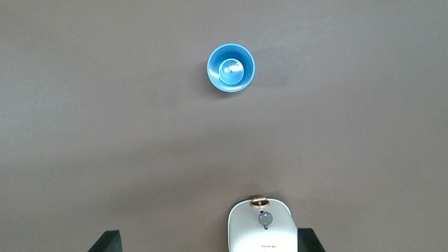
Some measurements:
Prompt: Hey, how wide's the blue cup? In mm, please.
Response: 89

